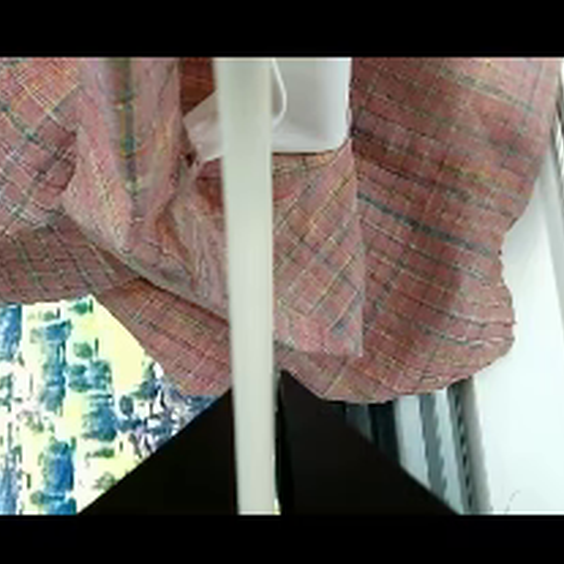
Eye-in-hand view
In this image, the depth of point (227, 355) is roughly 0.309 m.
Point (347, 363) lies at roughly 0.329 m from the camera.
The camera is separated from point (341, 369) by 0.329 m.
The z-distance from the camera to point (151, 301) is 0.307 m.
